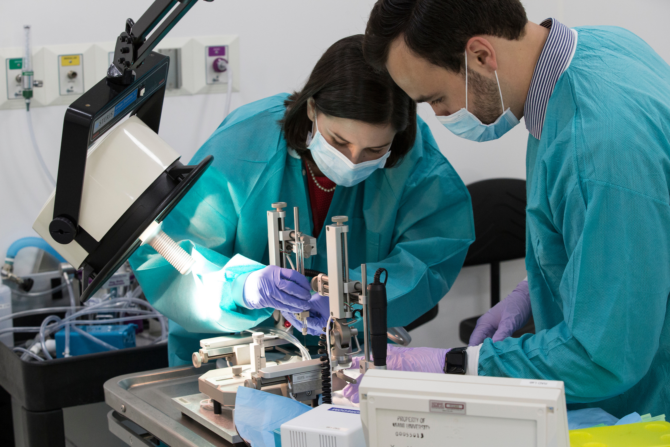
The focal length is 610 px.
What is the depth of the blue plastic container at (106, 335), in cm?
192.9
